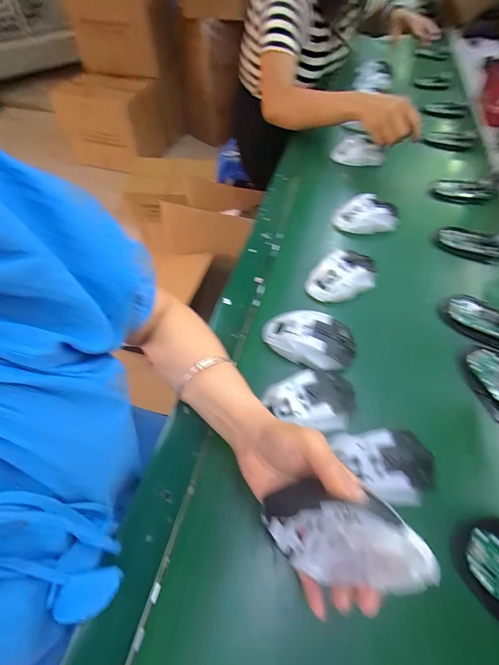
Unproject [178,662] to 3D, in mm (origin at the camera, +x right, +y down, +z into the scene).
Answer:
(-75, 350, 312)

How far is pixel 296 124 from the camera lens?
83.8 cm

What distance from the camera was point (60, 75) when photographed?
1.91 meters

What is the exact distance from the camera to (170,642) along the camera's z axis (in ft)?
1.06

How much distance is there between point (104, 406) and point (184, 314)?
0.15m

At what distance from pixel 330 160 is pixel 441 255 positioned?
315mm

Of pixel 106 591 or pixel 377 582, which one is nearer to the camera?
pixel 377 582

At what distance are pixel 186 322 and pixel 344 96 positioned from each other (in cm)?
61.8

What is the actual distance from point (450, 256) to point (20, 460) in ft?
1.93

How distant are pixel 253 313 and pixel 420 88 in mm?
894

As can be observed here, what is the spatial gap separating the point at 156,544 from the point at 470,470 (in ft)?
1.21

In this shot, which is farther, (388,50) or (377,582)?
(388,50)

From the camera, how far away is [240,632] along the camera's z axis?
337 mm

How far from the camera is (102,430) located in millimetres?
233

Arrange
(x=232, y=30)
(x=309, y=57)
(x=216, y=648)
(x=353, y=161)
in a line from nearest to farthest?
(x=216, y=648)
(x=353, y=161)
(x=309, y=57)
(x=232, y=30)

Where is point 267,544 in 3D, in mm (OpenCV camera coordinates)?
(23, 281, 390)

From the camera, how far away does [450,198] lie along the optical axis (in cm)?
56.0

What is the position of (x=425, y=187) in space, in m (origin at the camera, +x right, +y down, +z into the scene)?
(0.338, -0.278, 0.565)

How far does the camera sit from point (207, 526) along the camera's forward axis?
39.7 cm

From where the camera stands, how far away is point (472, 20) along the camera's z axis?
1.14 m

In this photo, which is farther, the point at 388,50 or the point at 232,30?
the point at 232,30

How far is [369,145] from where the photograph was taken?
60.0 cm

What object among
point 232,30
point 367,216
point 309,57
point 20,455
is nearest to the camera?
point 20,455
